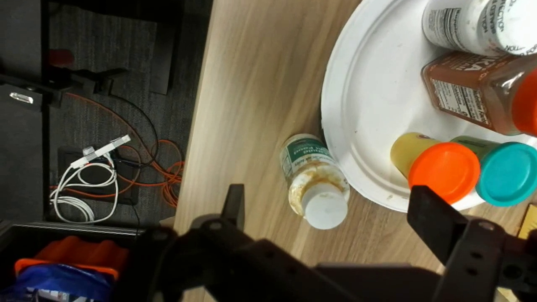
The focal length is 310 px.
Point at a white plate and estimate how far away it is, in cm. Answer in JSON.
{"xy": [375, 103], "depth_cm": 26.1}
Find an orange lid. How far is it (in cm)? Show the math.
Pixel: (444, 170)
Endpoints: (417, 158), (476, 183)
Size in the image = √((476 − 417)² + (183 − 158)²) = 64 px
Actual size ≈ 4.9 cm
Distance = focal length × actual size / size in the image = 310 × 4.9 / 64 = 23.7 cm
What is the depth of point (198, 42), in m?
1.23
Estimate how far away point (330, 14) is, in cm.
23.7
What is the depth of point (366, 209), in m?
0.30
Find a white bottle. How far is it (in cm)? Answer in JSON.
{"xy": [319, 190], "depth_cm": 18.7}
